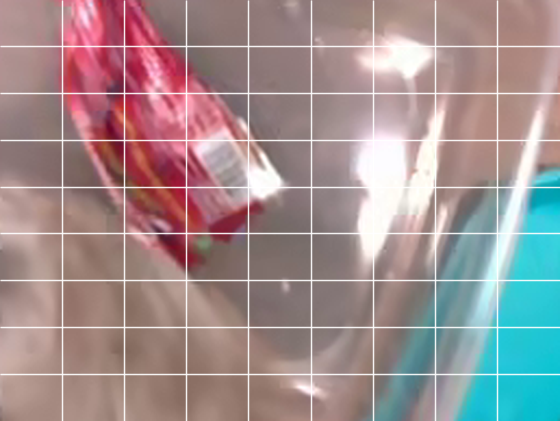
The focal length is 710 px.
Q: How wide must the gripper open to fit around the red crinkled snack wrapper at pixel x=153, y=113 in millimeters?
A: 50
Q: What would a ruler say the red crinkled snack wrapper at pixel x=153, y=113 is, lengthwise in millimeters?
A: 105
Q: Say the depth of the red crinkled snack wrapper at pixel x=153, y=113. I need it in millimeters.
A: 273
